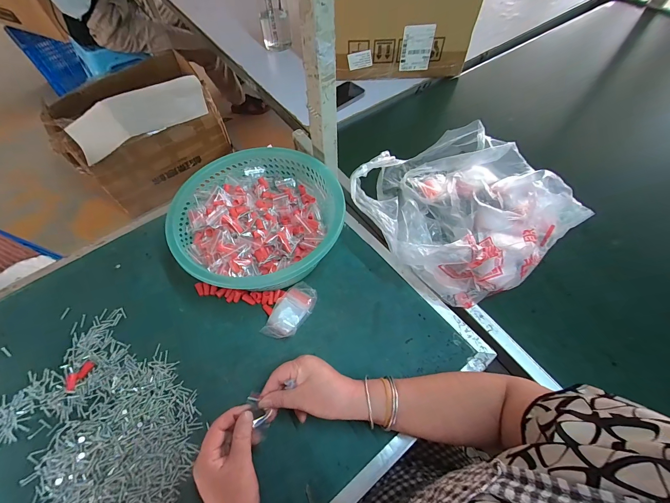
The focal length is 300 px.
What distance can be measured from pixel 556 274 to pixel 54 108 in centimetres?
188.5

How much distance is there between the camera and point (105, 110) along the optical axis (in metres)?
1.07

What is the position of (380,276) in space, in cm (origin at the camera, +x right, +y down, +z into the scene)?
(7.9, 4.4, 51.6)

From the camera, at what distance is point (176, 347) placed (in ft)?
1.52

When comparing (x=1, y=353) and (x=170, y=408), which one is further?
(x=1, y=353)

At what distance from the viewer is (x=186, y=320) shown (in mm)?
488

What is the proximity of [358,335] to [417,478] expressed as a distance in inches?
8.73

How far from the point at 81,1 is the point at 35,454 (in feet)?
5.52

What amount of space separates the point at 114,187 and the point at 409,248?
1447mm

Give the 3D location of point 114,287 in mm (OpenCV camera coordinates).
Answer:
(-387, 63, 525)

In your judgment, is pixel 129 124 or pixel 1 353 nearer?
pixel 1 353

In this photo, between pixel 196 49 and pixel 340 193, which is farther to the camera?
pixel 196 49

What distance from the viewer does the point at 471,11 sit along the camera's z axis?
0.70 meters

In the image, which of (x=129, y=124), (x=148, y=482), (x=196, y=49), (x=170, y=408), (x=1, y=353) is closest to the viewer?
(x=148, y=482)

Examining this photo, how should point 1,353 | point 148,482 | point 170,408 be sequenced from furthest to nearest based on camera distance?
point 1,353 > point 170,408 > point 148,482

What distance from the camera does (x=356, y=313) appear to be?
1.598 feet

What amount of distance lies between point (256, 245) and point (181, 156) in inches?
48.55

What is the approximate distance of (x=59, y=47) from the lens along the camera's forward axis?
1.90m

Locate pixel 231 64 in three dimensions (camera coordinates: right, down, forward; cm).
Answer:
(-31.7, -57.6, 91.9)

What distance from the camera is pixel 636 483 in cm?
19.3

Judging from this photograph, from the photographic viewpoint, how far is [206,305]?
19.66 inches

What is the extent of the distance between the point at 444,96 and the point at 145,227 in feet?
2.66

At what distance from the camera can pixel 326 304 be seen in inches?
19.46
